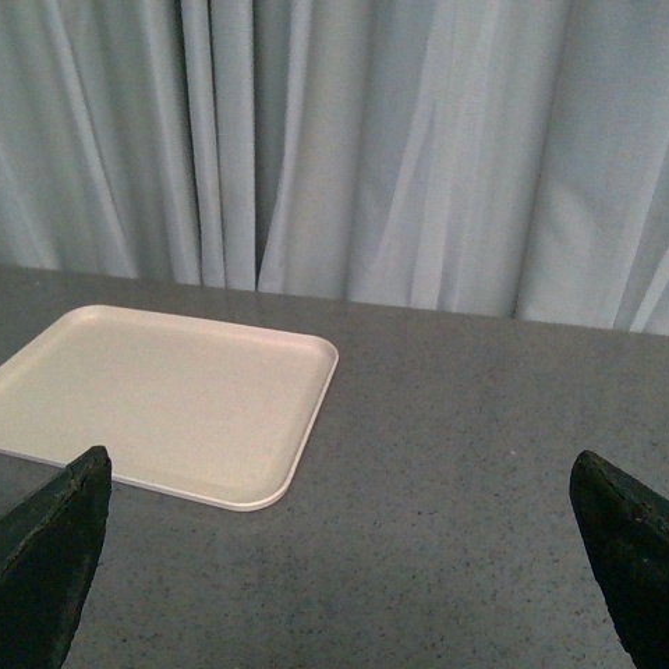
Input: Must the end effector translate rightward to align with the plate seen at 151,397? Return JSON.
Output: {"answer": false}
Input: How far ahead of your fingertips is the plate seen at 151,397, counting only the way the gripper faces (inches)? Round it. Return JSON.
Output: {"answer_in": 13}
